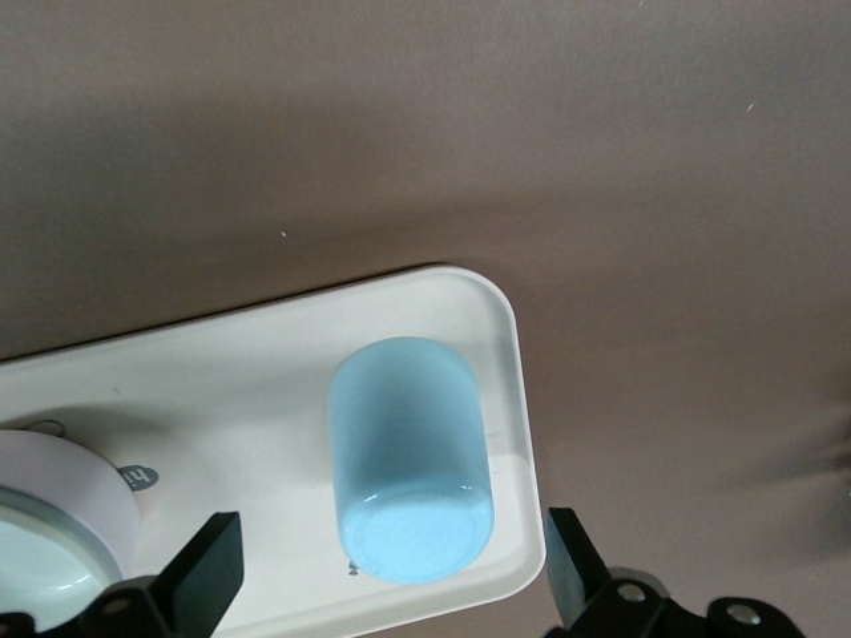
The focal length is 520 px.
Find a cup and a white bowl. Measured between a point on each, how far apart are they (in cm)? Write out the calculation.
Cup: pixel (406, 459), depth ≈ 17.8 cm
White bowl: pixel (40, 533), depth ≈ 19.2 cm
Gap in the image plane ≈ 14.2 cm
Depth gap = 19.2 - 17.8 = 1.4 cm
Distance = √(gap in the image plane² + depth gap²) = √(14.2² + 1.4²) = 14.3 cm
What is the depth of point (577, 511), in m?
0.308
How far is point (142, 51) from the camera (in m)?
0.182
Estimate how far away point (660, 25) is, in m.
0.200
